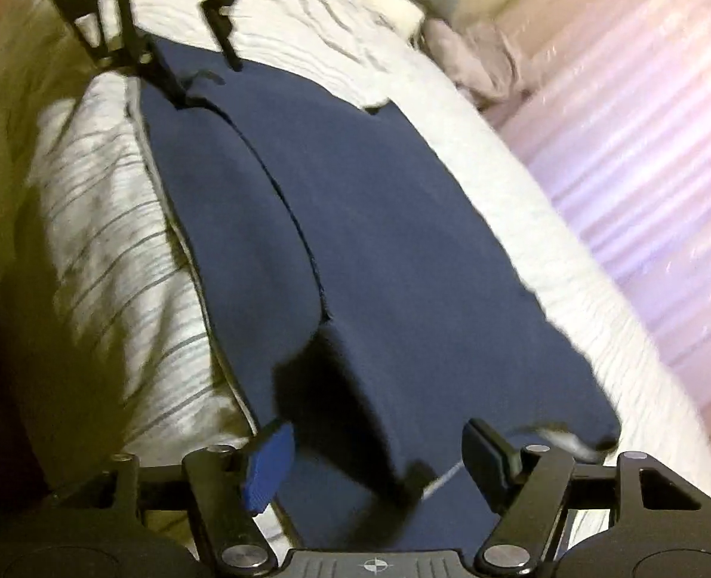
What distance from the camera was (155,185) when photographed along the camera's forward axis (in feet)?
0.672

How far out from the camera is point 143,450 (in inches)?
6.18

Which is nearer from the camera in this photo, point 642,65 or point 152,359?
point 152,359

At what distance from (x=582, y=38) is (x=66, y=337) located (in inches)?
90.28

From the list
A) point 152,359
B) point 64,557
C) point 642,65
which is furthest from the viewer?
point 642,65

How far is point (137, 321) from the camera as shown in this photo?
0.573 feet

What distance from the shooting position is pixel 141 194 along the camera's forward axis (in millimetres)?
201

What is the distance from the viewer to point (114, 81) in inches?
9.53

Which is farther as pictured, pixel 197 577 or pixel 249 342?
pixel 249 342

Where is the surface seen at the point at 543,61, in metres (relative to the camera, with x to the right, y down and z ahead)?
(0.896, -1.127, 1.802)

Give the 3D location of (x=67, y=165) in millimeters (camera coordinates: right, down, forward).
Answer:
(-165, -74, 207)

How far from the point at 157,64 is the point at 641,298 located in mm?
1971

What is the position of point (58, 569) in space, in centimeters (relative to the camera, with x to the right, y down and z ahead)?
(-4.4, 3.9, 4.3)

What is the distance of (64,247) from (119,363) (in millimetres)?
75

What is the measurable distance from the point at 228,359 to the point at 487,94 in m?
2.041

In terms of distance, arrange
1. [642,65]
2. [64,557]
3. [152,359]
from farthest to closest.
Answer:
1. [642,65]
2. [152,359]
3. [64,557]

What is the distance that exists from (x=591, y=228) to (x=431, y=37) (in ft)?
3.612

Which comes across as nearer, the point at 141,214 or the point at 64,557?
the point at 64,557

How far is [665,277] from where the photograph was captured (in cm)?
157.7

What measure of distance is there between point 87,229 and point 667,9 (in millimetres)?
2393

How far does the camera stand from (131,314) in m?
0.176

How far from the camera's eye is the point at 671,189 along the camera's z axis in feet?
5.004

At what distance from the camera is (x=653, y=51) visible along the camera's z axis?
1474 mm
